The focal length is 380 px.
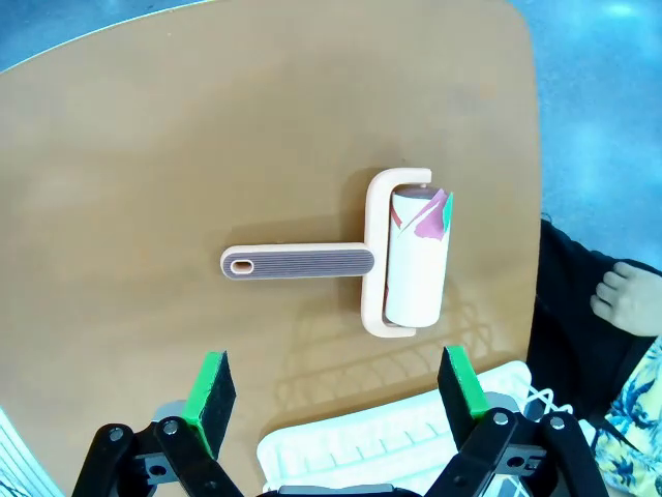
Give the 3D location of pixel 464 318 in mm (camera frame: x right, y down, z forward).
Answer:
(131, 63, 347)

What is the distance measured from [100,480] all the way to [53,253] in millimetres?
239

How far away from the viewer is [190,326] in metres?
0.286

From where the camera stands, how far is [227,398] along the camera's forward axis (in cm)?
12.9

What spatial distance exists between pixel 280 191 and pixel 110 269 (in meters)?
0.147

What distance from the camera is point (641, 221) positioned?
152.8 centimetres

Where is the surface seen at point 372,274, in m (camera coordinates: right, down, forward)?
(0.032, 0.016, 0.282)

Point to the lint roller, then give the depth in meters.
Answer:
(414, 259), 0.261 meters

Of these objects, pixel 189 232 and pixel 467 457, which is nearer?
pixel 467 457

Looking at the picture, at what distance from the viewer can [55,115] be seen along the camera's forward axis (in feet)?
0.692

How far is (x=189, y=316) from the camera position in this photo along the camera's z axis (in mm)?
283

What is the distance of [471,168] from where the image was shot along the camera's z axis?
0.300 m

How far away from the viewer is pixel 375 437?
0.331 m

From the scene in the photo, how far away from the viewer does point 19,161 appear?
0.212 meters

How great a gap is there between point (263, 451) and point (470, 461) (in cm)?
29.1

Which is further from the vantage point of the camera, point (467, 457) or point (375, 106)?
point (375, 106)

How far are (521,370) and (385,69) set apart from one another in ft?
1.123

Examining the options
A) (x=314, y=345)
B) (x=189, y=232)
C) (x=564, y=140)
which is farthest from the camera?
(x=564, y=140)
